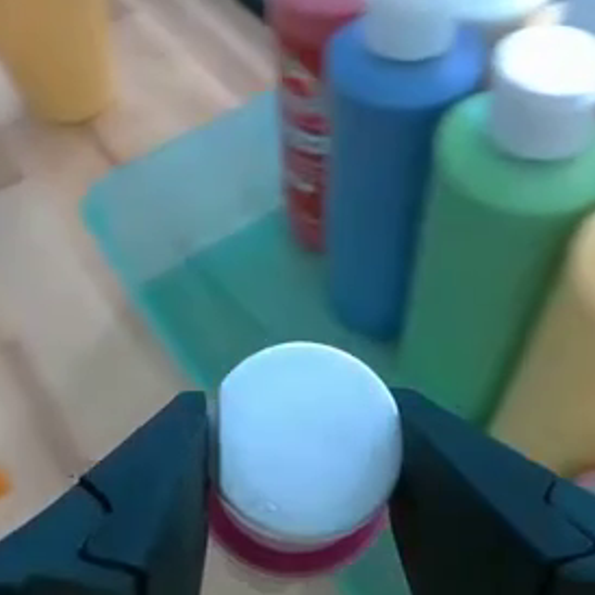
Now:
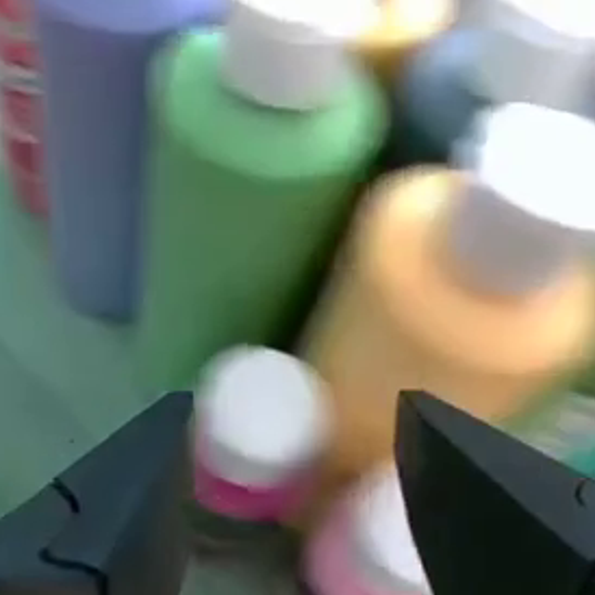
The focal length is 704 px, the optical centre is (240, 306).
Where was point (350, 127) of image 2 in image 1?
[594, 170]
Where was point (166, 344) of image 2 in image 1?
[426, 353]
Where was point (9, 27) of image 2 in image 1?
[302, 103]
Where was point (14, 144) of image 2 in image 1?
[297, 193]
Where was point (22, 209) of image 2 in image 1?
[296, 246]
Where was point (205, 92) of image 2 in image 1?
[472, 150]
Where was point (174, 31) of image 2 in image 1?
[449, 105]
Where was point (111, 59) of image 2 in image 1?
[396, 130]
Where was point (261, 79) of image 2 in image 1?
[519, 139]
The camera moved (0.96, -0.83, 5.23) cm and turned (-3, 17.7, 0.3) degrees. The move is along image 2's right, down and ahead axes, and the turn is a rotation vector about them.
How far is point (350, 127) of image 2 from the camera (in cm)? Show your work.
Same point in image 1: (594, 170)
Lens distortion: small
With the camera's turn undone = (594, 170) rotated by (3, -17.7, -0.3) degrees = (353, 145)
Shift in y = 145 - 127 = 18 px
Pixels from centre = 145 - 306 = -161 px
Depth = (focal length * move down - pixels from centre * move ahead) / shift = (704 * (-0.83) - (-161) * 5.23) / 18 = (-584.32 - (-842.03)) / 18 = 257.71 / 18 = 14.3 cm
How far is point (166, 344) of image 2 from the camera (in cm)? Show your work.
Same point in image 1: (426, 353)
Lens distortion: small
With the camera's turn undone = (426, 353) rotated by (3, -17.7, -0.3) degrees = (204, 314)
Shift in x = 204 - 166 = 38 px
Pixels from centre = 204 - 240 = -36 px
Depth = (focal length * move right - pixels from centre * move ahead) / shift = (704 * 0.96 - (-36) * 5.23) / 38 = (675.84 - (-188.28)) / 38 = 864.12 / 38 = 22.7 cm
